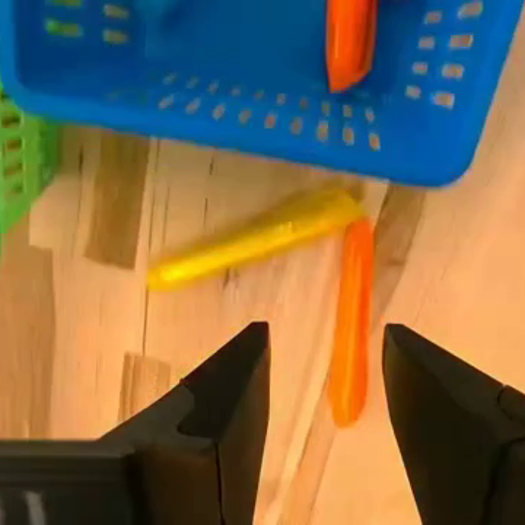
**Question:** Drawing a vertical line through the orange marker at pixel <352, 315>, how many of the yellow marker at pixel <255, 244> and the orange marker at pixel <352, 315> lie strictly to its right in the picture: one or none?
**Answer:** none

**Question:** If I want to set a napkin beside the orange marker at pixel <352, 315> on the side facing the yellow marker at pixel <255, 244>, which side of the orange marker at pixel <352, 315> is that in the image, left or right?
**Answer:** left

